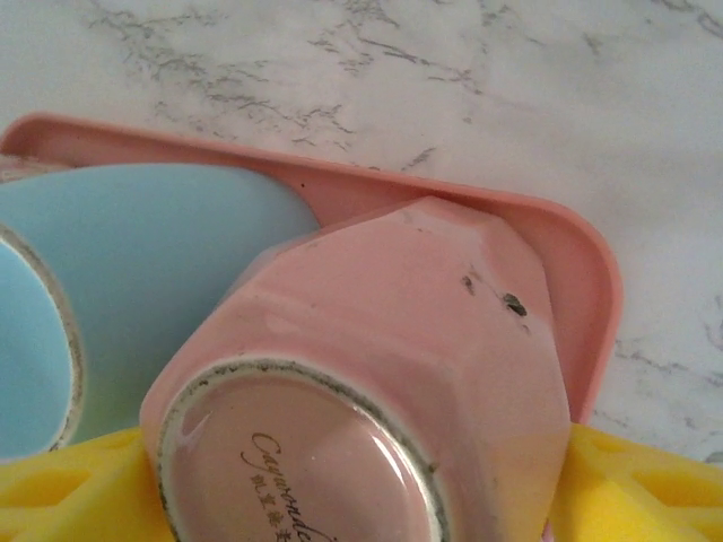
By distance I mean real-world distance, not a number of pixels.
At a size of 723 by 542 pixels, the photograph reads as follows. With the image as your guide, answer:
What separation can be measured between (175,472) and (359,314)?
0.128ft

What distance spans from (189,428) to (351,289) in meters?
0.03

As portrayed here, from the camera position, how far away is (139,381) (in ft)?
0.30

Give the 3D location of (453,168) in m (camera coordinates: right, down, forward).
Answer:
(0.033, -0.038, 0.161)

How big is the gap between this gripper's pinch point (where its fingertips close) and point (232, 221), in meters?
0.07

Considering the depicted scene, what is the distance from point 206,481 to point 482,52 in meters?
0.15

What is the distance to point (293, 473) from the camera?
0.06 meters

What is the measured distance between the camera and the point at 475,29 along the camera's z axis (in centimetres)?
15.1

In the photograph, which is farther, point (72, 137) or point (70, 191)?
point (72, 137)

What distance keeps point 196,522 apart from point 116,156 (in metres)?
0.17

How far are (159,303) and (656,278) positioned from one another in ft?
0.50

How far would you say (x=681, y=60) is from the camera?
0.14 metres

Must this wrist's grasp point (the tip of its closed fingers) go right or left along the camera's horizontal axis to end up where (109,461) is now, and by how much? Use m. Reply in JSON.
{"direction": "left", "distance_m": 0.042}

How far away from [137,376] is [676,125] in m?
0.17

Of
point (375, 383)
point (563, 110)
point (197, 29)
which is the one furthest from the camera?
point (197, 29)

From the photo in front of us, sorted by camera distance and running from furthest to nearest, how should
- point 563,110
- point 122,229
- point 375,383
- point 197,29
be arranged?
point 197,29
point 563,110
point 122,229
point 375,383

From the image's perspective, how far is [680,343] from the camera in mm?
150

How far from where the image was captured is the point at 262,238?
0.13m

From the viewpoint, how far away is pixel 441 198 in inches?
6.20

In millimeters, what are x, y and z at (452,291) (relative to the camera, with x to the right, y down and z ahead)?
(15, 3, 72)

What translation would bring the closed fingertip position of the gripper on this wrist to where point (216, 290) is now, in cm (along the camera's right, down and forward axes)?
(-3.6, -3.2, 1.7)

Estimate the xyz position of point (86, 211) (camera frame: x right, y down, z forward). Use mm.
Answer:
(-58, -13, 93)

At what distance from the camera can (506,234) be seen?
150 mm

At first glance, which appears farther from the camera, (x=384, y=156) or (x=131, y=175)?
(x=384, y=156)

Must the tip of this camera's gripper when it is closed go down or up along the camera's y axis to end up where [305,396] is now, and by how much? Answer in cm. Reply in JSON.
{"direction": "up", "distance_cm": 2.0}

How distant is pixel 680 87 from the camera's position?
0.14 meters
